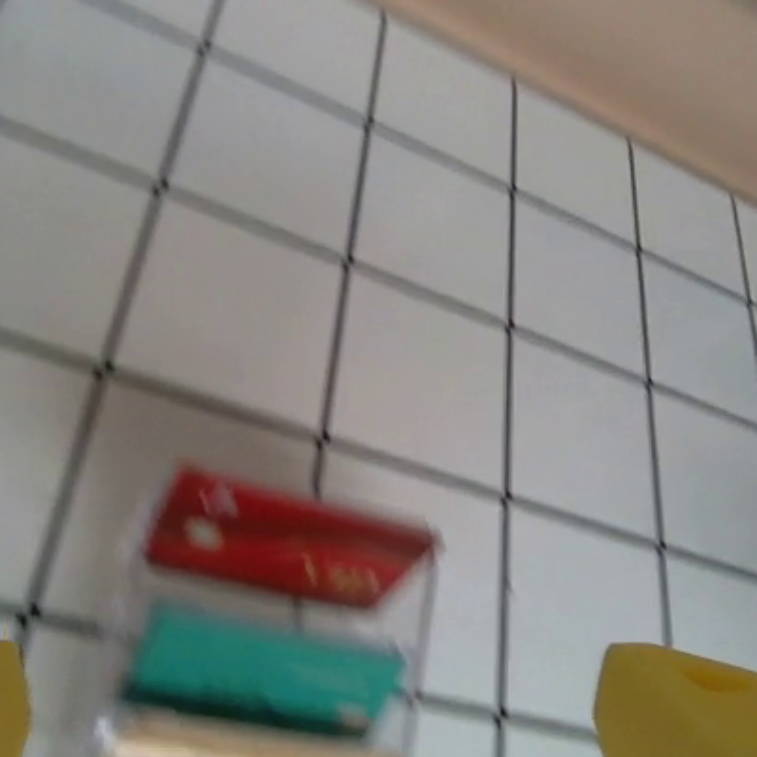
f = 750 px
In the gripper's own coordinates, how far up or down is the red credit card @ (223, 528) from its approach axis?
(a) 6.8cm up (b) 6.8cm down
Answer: b
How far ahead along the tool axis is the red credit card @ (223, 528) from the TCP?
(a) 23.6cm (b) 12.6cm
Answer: b
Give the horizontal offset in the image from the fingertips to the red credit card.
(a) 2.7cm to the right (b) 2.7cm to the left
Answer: b
